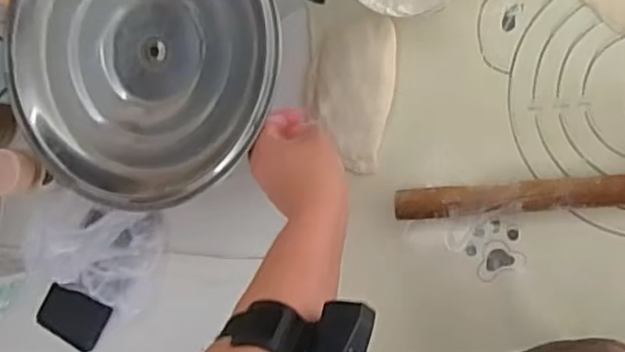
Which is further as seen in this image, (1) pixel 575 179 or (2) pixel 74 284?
(2) pixel 74 284

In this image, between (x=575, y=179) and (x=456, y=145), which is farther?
(x=456, y=145)

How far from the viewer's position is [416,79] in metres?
0.652

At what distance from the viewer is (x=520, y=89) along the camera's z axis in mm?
627

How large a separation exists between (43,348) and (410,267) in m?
0.418

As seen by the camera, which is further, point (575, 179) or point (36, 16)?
point (36, 16)

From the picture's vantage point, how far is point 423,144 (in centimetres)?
65.3

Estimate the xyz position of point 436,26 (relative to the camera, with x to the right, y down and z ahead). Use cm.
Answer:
(13.2, -15.7, 64.6)

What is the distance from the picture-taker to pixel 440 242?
2.131 feet

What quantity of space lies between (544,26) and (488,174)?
165 mm

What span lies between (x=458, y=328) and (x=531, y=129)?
21.4cm

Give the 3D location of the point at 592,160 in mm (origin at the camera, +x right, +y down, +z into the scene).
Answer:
(283, -14, 605)

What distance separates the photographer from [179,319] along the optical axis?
74.3 cm

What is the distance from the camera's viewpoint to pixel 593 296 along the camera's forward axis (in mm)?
601

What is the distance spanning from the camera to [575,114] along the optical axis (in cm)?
61.2

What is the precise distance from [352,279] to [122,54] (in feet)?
1.081

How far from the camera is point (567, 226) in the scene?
2.014 feet

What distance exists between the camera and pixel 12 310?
0.776 meters

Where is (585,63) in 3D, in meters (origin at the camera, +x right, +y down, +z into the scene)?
(0.281, -0.114, 0.608)

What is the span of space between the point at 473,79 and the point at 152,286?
0.408 meters

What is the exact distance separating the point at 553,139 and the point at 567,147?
0.052 ft
